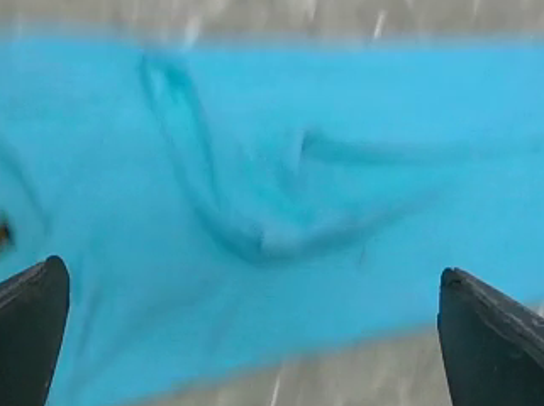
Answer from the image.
From the tips of the fingers, how far forward along the approach axis is the teal cloth near column 251, row 205?
[1] 195 mm [2] 40 mm [3] 115 mm [4] 68 mm
=> [1]
